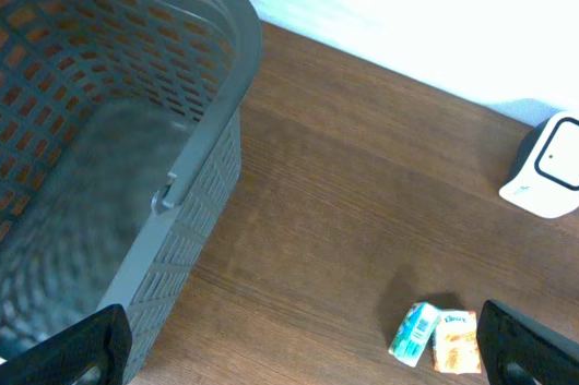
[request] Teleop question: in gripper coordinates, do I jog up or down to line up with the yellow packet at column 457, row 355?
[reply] Down.
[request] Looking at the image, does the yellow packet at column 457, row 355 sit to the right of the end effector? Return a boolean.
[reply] True
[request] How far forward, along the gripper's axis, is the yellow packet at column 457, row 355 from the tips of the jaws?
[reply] 9.7 in.
